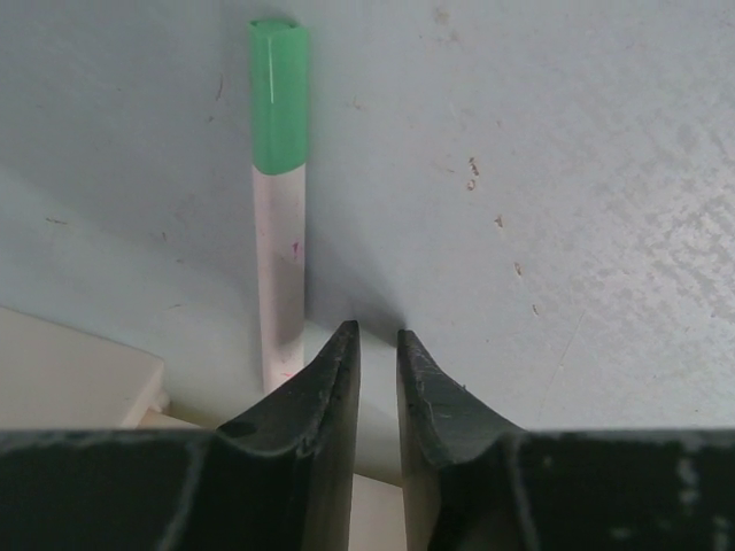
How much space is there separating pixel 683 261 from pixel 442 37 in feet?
0.265

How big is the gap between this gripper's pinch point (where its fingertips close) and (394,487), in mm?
73

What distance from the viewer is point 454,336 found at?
147 mm

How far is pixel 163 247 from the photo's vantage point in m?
0.143

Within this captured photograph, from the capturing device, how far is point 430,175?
0.117 m

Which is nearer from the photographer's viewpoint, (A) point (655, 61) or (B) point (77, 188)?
(A) point (655, 61)

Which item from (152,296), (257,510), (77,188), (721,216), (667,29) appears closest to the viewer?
(257,510)

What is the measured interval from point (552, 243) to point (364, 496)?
0.115m

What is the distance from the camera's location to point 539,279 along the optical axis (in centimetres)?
13.0

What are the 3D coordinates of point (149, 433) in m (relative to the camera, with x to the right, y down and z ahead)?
(-0.015, 0.011, 0.035)

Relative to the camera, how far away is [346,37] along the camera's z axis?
0.102 meters

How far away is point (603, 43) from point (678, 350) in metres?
0.090

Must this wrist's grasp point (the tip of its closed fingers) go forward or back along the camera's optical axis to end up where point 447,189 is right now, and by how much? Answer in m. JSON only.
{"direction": "back", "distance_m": 0.030}

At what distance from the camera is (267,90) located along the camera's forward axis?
10.1 centimetres

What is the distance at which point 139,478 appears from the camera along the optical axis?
0.108 ft

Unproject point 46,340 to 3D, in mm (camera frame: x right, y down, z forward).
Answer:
(-107, 22, 166)

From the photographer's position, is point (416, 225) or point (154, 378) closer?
point (416, 225)

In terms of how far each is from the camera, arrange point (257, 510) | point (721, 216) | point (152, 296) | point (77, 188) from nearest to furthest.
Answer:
1. point (257, 510)
2. point (721, 216)
3. point (77, 188)
4. point (152, 296)

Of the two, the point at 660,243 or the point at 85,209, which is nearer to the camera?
the point at 660,243

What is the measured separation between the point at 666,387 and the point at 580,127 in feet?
0.297

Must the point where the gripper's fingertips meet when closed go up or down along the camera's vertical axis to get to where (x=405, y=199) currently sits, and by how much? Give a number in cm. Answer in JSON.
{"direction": "up", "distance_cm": 3.7}

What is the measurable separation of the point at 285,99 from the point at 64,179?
0.237 ft

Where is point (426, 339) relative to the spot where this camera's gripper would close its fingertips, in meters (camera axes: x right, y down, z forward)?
(0.016, 0.001, 0.000)

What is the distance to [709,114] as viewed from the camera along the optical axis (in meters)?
0.100

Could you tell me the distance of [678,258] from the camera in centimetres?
12.0

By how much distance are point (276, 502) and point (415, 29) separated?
89 mm

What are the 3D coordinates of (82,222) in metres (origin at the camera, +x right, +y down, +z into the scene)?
(-0.082, -0.015, 0.143)
